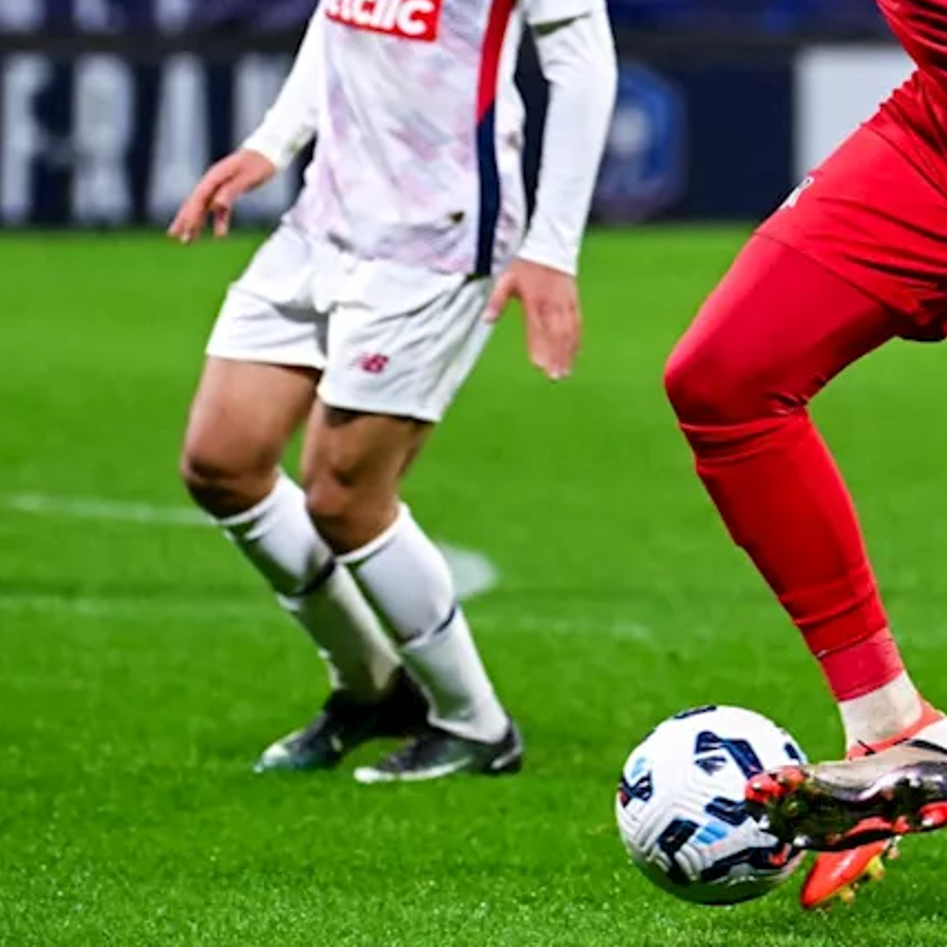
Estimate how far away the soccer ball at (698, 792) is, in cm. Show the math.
Edges: (710, 705), (710, 905)
Physical span ≈ 30.0 cm
Span in pixels = 905 − 705 = 200 px
Focal length ≈ 6930 px
Depth = focal length × physical span ÷ span in pixels = 6930 × 30.0 ÷ 200 = 1039.5 cm
